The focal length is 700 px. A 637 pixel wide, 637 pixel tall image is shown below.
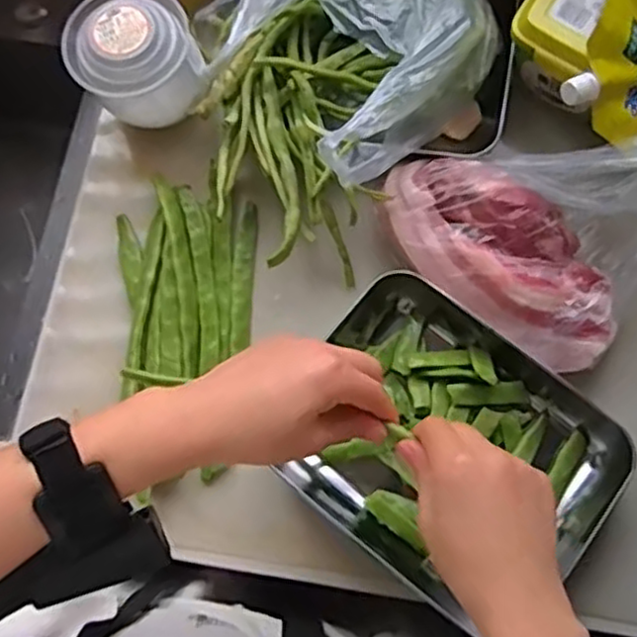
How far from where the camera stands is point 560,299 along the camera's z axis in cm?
55.6

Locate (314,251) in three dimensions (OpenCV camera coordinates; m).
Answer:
(-0.003, -0.060, 0.622)

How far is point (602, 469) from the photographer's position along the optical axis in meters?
0.563

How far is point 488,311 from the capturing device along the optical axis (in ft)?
1.871

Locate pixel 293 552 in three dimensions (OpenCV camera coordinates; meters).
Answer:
(-0.020, 0.196, 0.604)

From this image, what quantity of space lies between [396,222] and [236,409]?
258 mm

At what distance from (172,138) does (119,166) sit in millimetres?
58

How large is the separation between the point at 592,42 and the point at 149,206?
423mm

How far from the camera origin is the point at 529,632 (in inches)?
13.65

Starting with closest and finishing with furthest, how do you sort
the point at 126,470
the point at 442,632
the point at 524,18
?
the point at 126,470, the point at 524,18, the point at 442,632

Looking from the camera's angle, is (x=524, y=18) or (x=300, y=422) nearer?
(x=300, y=422)

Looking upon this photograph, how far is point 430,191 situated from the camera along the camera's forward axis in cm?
58.2

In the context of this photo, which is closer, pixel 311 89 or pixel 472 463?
pixel 472 463

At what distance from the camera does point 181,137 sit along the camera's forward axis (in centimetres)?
69.1

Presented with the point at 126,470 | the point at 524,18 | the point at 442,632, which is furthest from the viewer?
the point at 442,632

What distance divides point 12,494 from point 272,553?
0.298 meters

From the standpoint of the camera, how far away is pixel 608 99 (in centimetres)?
52.8

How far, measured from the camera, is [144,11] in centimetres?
57.9

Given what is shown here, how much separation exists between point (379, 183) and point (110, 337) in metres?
0.283

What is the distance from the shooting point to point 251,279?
63.9 cm

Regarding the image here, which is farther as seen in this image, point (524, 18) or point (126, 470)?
point (524, 18)

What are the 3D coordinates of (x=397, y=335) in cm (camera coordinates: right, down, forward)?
(7.0, 1.5, 61.4)

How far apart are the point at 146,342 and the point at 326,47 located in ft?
1.023
